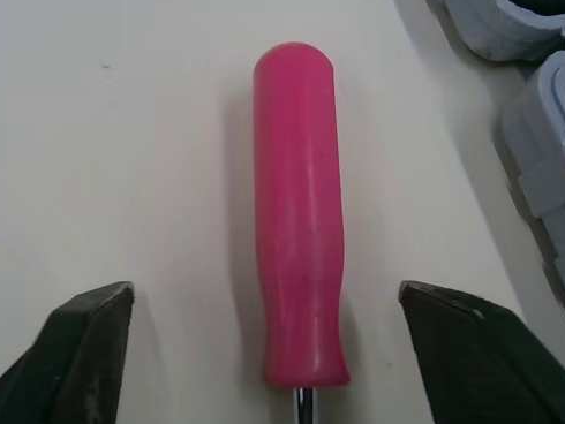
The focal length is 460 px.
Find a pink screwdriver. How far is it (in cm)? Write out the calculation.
Position in the image: (295, 143)
Opposite edges: (261, 287), (340, 284)
Apparent span = √((340 − 261)² + (287 − 284)²) = 79 px
Actual span ≈ 1.7 cm
Distance = focal length × actual span / apparent span = 460 × 1.7 / 79 = 9.9 cm
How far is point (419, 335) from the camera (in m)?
0.095
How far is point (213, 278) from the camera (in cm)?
11.1
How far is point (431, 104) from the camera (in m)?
0.133
